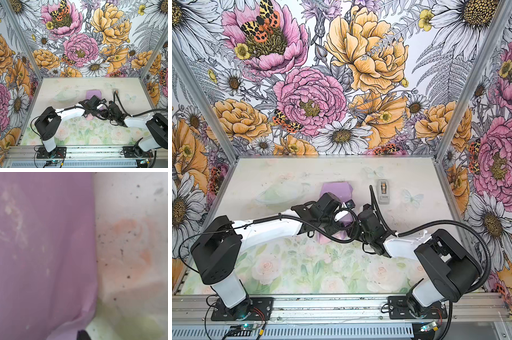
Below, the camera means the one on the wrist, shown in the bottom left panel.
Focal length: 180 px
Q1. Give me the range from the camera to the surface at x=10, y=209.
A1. 6.0 centimeters

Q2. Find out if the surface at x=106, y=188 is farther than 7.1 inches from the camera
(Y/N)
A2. N

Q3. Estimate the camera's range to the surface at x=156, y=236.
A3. 10.2 centimeters

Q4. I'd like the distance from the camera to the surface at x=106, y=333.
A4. 11.5 centimeters

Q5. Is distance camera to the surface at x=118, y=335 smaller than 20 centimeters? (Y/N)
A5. Y

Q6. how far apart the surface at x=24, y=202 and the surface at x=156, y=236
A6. 7.0 centimeters

